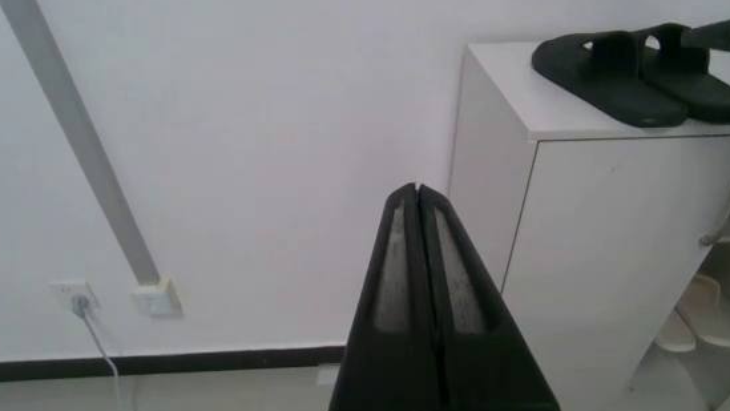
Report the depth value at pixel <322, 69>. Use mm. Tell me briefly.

Approximately 556 mm.

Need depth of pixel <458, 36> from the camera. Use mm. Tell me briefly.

538 mm or so.

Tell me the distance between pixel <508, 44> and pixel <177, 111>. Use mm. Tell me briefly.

Around 427 mm, point to point.

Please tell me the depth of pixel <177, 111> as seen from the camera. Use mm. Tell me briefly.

Roughly 580 mm from the viewpoint.

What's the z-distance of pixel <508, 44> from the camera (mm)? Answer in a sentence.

I'd say 525 mm.

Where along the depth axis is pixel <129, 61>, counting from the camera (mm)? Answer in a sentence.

I'd estimate 542 mm.

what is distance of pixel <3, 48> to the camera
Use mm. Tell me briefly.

About 531 mm.

